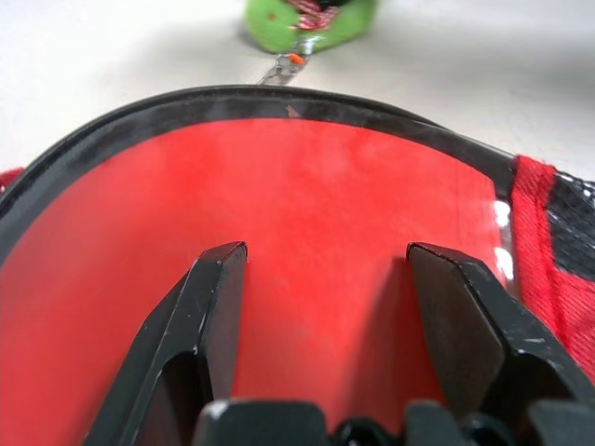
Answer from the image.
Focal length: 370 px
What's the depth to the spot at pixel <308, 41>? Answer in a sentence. The distance between the lens and the spot at pixel <308, 41> is 217 mm.
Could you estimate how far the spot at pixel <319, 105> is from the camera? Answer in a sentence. Looking through the camera, the spot at pixel <319, 105> is about 164 mm away.
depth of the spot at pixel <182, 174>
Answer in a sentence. In camera coordinates, the spot at pixel <182, 174> has a depth of 137 mm.
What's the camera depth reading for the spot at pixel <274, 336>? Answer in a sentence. The photo places the spot at pixel <274, 336> at a depth of 96 mm.
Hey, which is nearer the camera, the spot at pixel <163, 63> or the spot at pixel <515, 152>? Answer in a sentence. Between the spot at pixel <163, 63> and the spot at pixel <515, 152>, the one that comes first in depth is the spot at pixel <515, 152>.
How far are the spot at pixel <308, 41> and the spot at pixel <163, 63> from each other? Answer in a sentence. The distance of the spot at pixel <308, 41> from the spot at pixel <163, 63> is about 89 mm.
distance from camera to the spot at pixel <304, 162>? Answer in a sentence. The photo places the spot at pixel <304, 162> at a depth of 139 mm.
